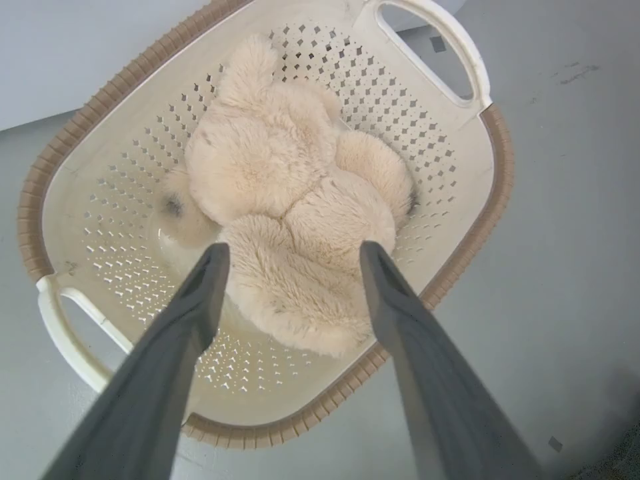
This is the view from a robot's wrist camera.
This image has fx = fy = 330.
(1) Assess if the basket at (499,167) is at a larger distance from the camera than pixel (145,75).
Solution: Yep.
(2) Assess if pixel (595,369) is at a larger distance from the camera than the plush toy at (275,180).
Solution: Yep.
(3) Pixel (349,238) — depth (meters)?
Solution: 0.245 meters.
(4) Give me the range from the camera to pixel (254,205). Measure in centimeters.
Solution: 24.4 centimeters.
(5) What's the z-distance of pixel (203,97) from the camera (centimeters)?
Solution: 25.5 centimeters.
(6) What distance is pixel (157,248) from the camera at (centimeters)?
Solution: 32.1 centimeters.
